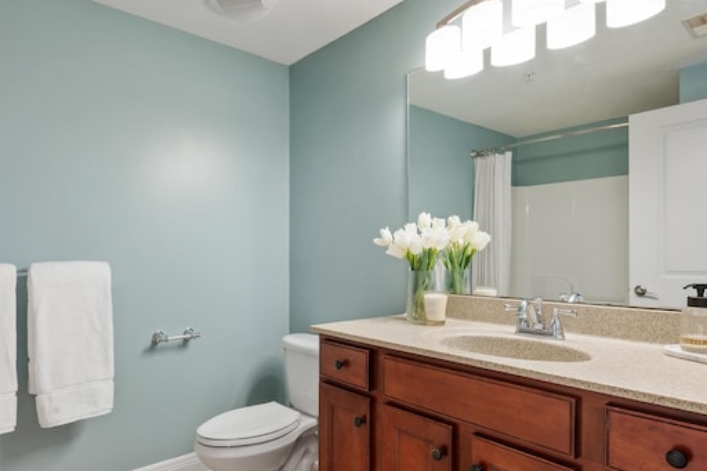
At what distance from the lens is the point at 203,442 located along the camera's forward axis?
5.74 ft

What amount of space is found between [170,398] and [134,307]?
1.68ft

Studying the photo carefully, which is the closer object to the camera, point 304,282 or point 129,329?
point 129,329

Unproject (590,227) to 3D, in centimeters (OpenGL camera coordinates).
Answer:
(79, 2, -155)

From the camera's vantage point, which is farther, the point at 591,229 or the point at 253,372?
the point at 253,372

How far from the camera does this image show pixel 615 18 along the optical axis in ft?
4.90

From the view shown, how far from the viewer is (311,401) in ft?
7.09

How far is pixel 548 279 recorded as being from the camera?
5.41 feet

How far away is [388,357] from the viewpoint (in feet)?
4.54

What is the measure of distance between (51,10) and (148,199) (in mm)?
898

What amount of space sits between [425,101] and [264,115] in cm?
106

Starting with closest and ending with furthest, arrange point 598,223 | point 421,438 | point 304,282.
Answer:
point 421,438, point 598,223, point 304,282

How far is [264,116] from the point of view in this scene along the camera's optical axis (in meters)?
2.64

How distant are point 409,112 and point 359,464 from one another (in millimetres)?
1475

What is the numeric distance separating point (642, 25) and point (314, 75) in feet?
5.25

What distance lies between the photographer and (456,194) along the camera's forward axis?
1.89 metres

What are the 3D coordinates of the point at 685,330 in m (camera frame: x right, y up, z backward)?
(0.87, -0.25, -1.21)

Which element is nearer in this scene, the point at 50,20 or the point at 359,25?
the point at 50,20

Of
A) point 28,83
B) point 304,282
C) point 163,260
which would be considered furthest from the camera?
point 304,282

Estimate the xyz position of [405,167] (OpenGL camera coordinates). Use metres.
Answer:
(0.23, 0.31, -2.09)

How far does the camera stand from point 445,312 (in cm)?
177

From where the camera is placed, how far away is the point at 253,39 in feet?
7.92

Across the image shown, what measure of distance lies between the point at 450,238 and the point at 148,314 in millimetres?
1501
